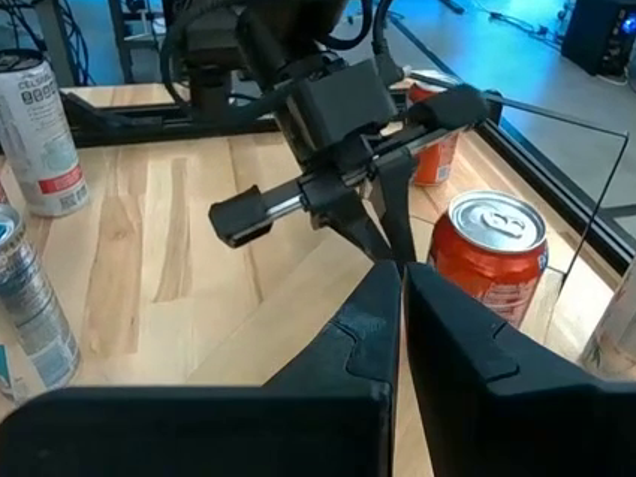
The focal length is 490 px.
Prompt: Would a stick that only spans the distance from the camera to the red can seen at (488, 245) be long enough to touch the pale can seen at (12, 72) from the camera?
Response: no

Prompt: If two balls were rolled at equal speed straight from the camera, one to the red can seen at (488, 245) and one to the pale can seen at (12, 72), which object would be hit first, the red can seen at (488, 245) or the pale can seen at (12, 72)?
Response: the red can

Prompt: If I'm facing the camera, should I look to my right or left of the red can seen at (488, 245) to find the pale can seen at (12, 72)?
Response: right

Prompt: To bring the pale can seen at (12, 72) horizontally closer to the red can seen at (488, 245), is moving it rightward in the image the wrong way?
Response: no

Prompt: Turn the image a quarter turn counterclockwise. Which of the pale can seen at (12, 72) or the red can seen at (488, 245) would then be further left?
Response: the pale can

